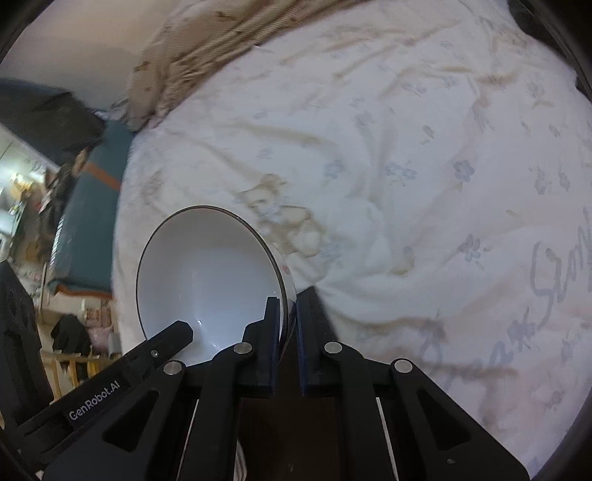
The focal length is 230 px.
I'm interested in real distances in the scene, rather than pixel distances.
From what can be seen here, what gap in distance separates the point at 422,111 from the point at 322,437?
0.361m

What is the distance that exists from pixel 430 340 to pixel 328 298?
10.3 centimetres

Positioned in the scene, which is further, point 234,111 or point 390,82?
point 234,111

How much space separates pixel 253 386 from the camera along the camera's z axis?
64 mm

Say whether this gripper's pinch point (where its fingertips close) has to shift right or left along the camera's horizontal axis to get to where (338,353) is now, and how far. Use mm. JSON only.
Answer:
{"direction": "right", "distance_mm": 17}

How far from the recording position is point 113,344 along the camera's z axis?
4.168 feet

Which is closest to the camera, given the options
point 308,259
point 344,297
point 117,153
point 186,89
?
point 344,297

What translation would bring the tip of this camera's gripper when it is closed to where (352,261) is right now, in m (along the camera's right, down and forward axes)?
(0.058, -0.023, 0.071)

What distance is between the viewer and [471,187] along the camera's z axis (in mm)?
147

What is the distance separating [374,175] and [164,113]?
93.7cm

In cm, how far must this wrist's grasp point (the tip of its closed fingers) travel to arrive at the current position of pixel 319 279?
9.6

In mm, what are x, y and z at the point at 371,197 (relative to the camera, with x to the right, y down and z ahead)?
(79, -46, 201)

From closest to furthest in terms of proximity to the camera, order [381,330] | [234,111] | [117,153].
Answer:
[381,330], [234,111], [117,153]

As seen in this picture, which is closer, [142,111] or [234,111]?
[234,111]

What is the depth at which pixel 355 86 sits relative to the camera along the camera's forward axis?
0.242 m

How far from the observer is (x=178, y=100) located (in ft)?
2.250

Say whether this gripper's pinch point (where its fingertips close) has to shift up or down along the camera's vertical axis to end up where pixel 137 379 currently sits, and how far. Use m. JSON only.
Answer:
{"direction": "down", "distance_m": 0.046}

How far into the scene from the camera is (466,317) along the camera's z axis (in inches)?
4.91

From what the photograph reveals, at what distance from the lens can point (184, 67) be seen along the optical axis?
0.562 m

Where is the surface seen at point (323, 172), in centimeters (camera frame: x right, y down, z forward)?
(3.9, -7.9, 23.6)

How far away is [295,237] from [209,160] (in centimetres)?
25.0

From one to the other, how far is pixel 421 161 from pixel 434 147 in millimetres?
23

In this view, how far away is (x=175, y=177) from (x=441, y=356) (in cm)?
53.0

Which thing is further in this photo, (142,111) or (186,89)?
(142,111)

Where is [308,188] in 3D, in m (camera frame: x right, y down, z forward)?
(0.023, -0.062, 0.243)

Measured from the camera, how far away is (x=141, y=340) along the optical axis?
385mm

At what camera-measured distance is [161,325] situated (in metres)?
0.149
